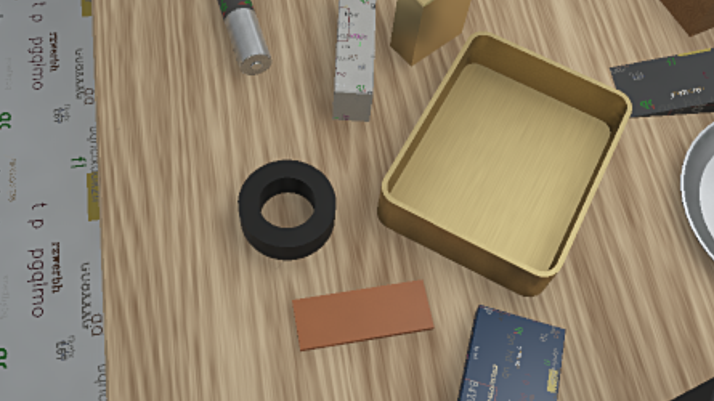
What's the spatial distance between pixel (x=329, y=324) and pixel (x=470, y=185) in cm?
12
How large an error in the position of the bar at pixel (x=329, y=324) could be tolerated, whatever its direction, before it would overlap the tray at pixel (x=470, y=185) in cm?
2
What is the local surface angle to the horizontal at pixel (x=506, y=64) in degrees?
89
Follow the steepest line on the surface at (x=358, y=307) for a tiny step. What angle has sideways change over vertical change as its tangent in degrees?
90
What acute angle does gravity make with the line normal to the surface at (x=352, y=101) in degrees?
90
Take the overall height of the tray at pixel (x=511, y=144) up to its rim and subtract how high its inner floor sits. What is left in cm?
3
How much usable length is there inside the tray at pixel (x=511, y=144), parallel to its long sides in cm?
13
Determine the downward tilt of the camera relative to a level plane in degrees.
63
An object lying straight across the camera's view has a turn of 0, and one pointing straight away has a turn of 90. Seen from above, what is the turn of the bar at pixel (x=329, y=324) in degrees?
11
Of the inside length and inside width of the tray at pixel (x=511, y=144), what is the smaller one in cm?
10
